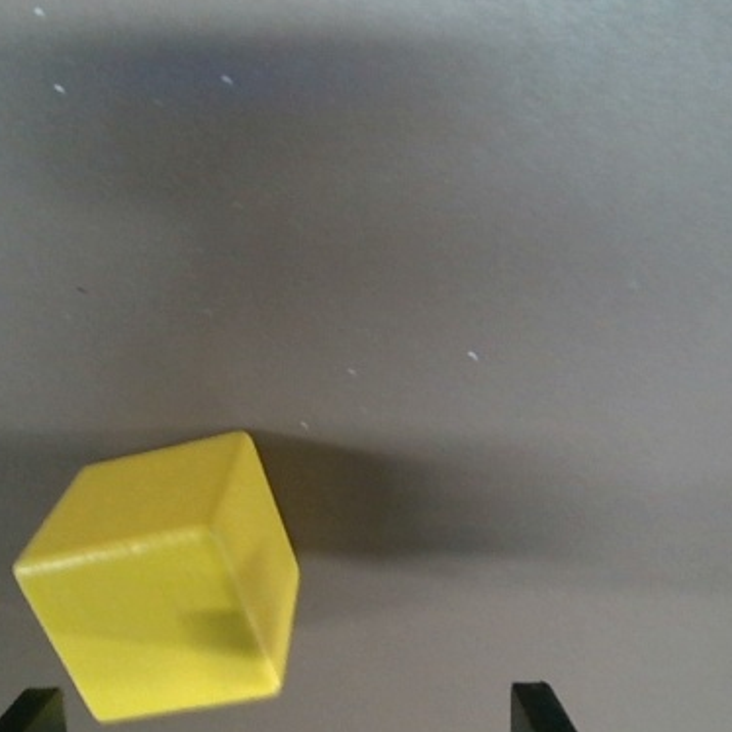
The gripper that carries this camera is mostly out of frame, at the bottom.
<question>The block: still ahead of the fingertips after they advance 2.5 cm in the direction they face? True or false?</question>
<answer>false</answer>
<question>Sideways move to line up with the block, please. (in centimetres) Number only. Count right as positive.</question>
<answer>-3.0</answer>
